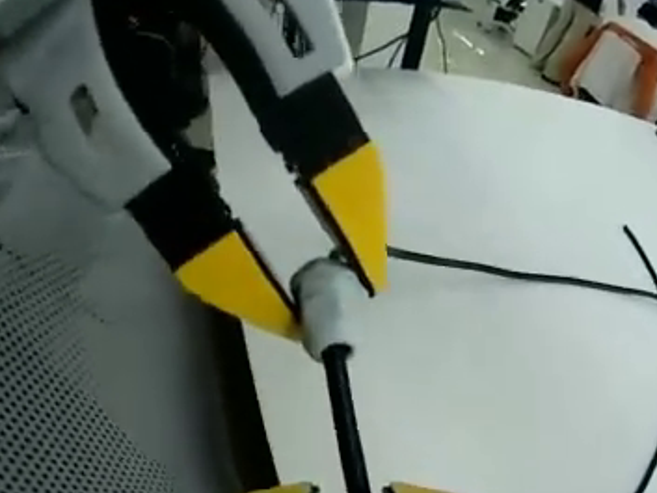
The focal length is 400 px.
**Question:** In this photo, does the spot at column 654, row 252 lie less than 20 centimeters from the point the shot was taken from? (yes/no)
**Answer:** No.

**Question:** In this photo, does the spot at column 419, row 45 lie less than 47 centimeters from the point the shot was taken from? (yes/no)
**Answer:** No.

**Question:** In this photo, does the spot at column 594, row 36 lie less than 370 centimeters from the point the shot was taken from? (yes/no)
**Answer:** Yes.

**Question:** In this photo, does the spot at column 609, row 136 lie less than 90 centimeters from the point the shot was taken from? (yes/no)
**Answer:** Yes.

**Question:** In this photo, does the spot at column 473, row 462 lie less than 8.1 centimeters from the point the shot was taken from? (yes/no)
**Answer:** No.

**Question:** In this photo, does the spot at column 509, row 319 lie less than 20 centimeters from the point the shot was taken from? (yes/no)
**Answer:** No.

